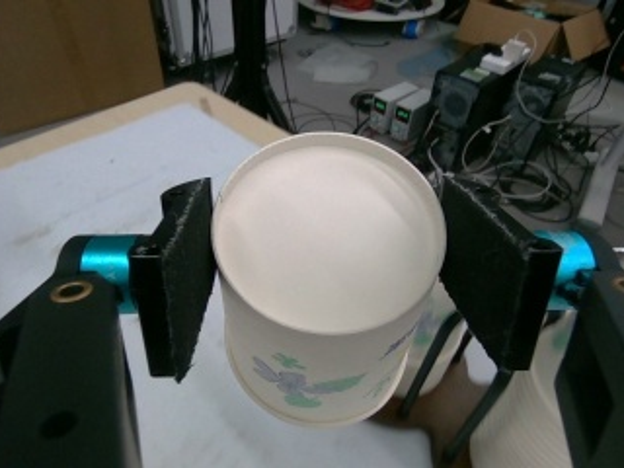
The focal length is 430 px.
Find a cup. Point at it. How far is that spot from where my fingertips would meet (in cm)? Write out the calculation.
Where the fingertips would meet: at (325, 258), depth ≈ 11.2 cm
Cup: at (328, 221), depth ≈ 10.0 cm
Forward = object depth - fingertip depth = 10.0 - 11.2 = -1.2 cm
Right of the fingertips ≈ 0.0 cm
Down from the fingertips ≈ -0.9 cm
Straight-line distance = sqrt(forward^2 + right^2 + down^2) = sqrt((-1.2)^2 + 0.0^2 + (-0.9)^2) = 1.5 cm
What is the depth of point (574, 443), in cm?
7.0
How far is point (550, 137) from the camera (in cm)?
164.0
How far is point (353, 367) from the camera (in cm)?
9.7
